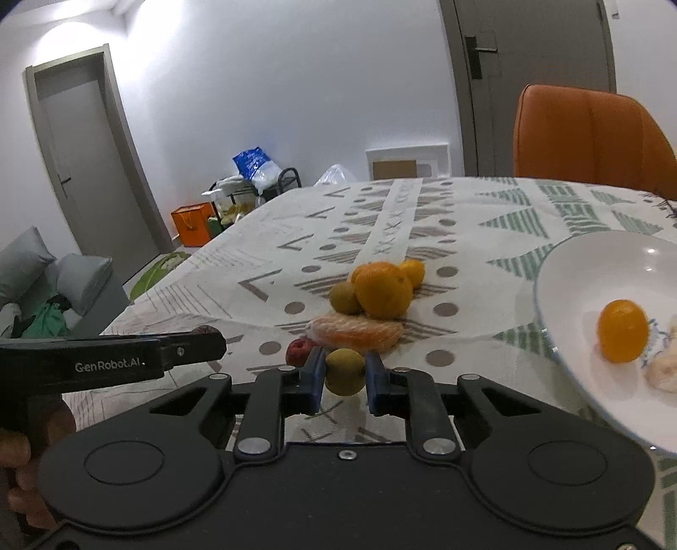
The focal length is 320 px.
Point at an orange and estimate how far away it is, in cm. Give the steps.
Location: (384, 291)
Edge pixels: (356, 296), (411, 285)
Apparent span = √((411 - 356)² + (296 - 285)²) = 56 px
Real span ≈ 4.0 cm
Distance = focal length · real span / apparent span = 320 · 4.0 / 56 = 22.9 cm
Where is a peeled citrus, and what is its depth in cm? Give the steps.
Location: (414, 268)
Edge pixels: (407, 260), (422, 281)
Apparent span = √((422 - 407)² + (281 - 260)²) = 26 px
Real span ≈ 2.2 cm
Distance = focal length · real span / apparent span = 320 · 2.2 / 26 = 27.1 cm
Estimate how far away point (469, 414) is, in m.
0.076
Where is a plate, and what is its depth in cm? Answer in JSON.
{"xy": [591, 270], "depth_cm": 19.1}
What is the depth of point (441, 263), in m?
0.273
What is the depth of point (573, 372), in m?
0.117
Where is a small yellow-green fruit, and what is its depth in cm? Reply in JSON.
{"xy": [344, 379], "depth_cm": 12.4}
